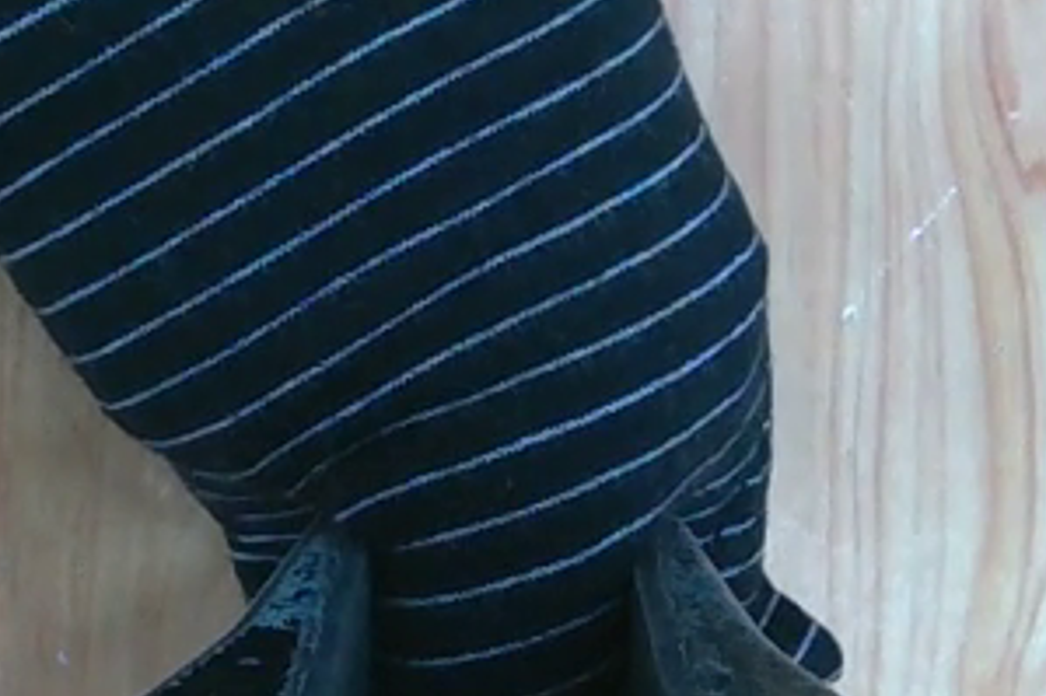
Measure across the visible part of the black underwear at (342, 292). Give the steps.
True size ≈ 5.8 cm
Opposite edges: (133, 435), (679, 63)
Size in pixels = √((679 − 133)² + (435 − 63)²) = 661 px
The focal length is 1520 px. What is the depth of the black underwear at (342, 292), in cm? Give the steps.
Depth = focal length × true size ÷ size in pixels = 1520 × 5.8 ÷ 661 = 13.3 cm
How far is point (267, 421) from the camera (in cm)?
12.8
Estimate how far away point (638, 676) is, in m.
0.118
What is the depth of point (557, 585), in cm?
13.0
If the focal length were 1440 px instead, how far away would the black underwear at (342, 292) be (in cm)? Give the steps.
Depth = focal length × true size ÷ size in pixels = 1440 × 5.8 ÷ 661 = 12.6 cm
